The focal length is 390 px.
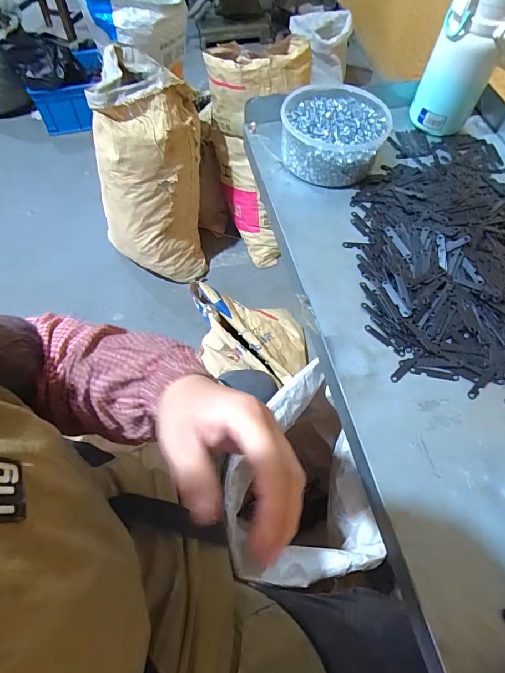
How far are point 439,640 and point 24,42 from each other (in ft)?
7.271

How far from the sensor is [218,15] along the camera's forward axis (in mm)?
2245

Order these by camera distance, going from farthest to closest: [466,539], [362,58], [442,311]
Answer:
1. [362,58]
2. [442,311]
3. [466,539]

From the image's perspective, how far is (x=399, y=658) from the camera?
42.3cm

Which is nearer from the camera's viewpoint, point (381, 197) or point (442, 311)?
point (442, 311)

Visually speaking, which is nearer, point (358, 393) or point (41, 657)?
point (41, 657)

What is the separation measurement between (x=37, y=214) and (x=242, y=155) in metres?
1.033

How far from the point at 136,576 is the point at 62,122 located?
2.022 metres

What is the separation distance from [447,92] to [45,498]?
70.9 cm

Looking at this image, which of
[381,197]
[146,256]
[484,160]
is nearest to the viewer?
[381,197]

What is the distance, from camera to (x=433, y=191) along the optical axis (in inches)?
21.33

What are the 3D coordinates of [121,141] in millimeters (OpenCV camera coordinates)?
(-359, -534, 1075)

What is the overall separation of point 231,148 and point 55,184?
0.929 m

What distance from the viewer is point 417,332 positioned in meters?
0.433

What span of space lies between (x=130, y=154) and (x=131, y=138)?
1.76 inches

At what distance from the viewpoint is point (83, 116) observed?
172.1 cm

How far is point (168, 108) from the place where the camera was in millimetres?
1068

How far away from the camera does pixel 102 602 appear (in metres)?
0.241

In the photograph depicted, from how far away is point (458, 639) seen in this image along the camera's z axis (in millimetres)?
302

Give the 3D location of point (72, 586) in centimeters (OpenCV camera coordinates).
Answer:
(-10.4, 14.5, 22.8)

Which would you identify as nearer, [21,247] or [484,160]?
[484,160]

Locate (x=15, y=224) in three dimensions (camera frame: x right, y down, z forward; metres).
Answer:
(-1.104, -0.524, 1.832)

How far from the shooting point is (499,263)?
466 mm
